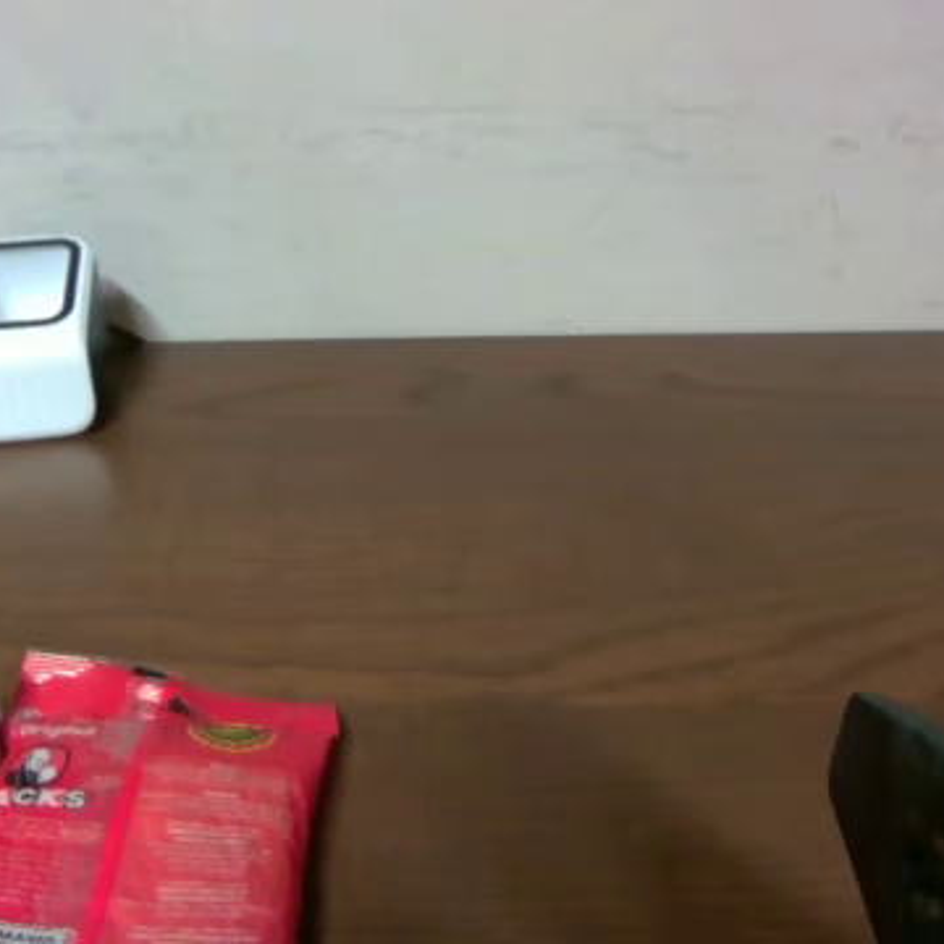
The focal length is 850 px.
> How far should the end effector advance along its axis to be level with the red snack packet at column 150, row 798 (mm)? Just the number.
108
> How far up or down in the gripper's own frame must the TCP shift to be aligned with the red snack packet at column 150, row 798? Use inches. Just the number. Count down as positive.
4.5
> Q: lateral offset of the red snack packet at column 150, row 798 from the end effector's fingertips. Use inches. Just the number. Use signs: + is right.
-2.7
